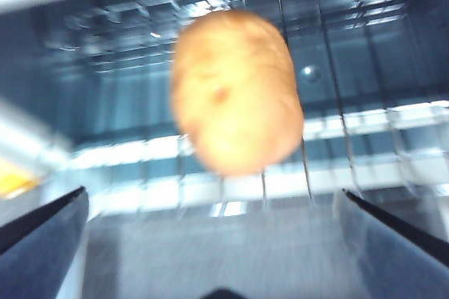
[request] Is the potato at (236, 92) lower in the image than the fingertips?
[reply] No.
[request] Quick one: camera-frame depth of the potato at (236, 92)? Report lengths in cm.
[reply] Around 16.2 centimeters.
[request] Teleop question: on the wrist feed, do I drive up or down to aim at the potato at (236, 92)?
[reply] Up.
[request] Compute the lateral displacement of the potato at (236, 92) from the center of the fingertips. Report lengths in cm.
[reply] 0.8 centimeters right.
